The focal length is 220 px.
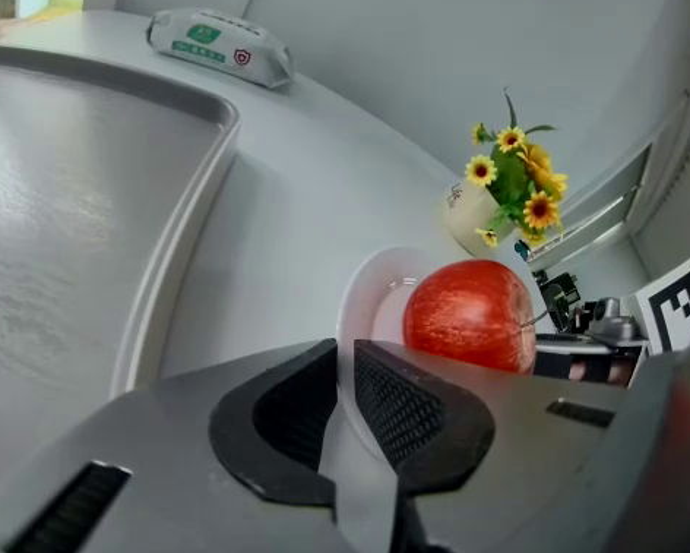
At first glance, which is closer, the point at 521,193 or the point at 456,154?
the point at 521,193

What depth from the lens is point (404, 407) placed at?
7.6 cm

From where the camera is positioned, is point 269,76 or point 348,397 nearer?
point 348,397

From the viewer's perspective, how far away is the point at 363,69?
0.364m

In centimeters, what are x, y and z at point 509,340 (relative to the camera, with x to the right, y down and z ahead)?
(9.1, 3.8, 10.8)

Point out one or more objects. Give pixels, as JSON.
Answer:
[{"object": "apple", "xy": [468, 315]}]

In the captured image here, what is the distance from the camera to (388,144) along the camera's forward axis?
1.083ft

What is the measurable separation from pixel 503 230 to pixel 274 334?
300mm

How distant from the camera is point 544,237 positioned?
23.7cm

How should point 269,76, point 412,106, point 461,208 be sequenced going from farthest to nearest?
point 412,106
point 461,208
point 269,76

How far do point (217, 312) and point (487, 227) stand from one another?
1.001 ft

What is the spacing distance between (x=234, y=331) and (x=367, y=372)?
6.5cm

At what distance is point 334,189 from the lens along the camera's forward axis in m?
0.185

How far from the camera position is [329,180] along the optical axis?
18.7 cm

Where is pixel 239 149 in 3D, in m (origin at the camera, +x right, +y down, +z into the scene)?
(-0.082, -0.095, 0.141)

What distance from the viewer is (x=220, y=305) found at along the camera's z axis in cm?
9.8

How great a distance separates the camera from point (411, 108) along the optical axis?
456 millimetres

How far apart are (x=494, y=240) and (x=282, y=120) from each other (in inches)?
10.83
